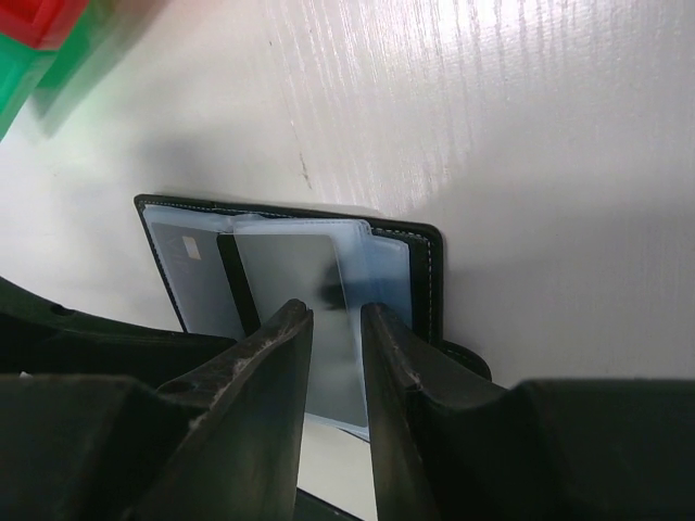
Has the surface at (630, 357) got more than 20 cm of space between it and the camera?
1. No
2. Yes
1.
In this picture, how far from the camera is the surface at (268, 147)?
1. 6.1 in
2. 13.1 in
1.
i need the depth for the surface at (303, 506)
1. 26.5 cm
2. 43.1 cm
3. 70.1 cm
1.
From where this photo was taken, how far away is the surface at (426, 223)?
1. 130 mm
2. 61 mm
1.
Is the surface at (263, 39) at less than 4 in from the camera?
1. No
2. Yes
1.
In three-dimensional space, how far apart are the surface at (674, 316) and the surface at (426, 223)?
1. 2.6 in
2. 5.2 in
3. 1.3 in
1.
